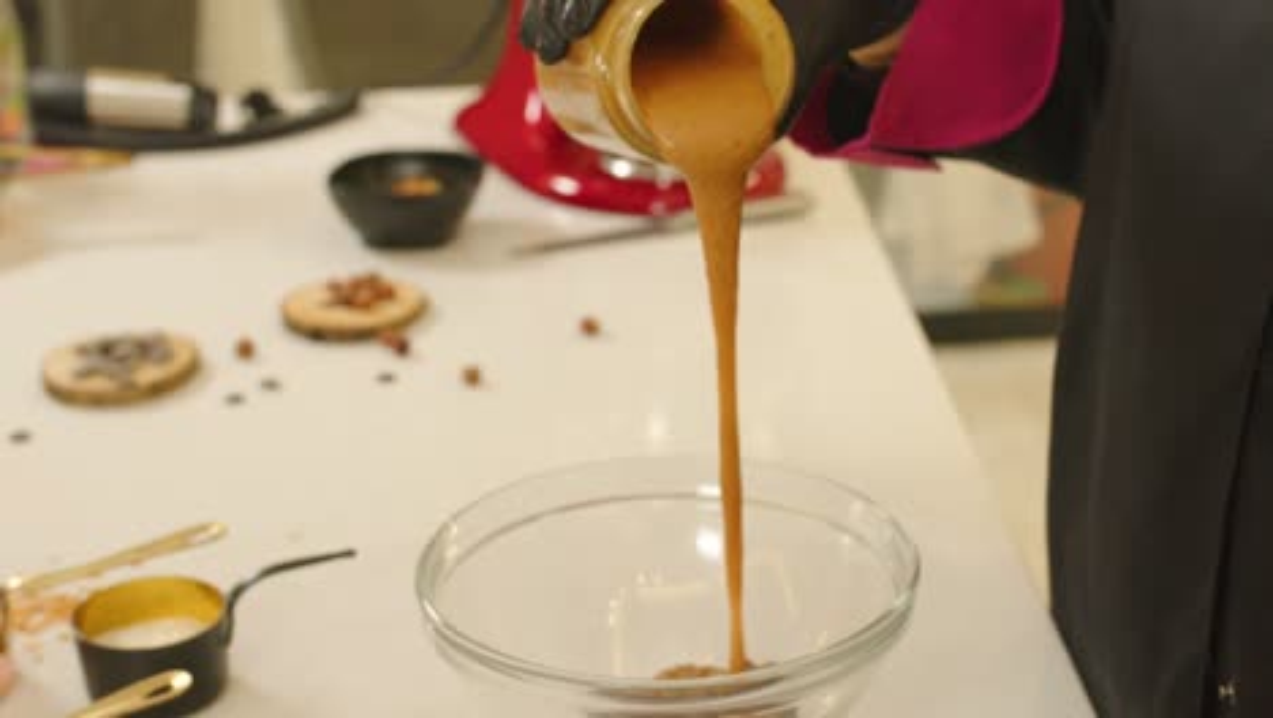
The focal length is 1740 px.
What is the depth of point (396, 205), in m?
1.73
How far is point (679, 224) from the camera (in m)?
1.79
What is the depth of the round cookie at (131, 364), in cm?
144.4
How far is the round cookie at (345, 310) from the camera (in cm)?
156.7
